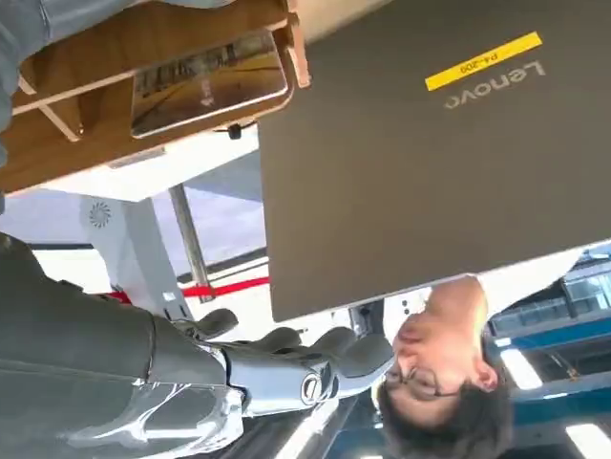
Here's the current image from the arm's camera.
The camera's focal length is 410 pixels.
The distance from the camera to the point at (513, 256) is 233mm.
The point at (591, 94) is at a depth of 251mm.
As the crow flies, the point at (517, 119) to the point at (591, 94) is 40mm.
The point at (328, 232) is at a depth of 291mm.
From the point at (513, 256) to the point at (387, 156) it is 108mm.
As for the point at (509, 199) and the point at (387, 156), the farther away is the point at (387, 156).
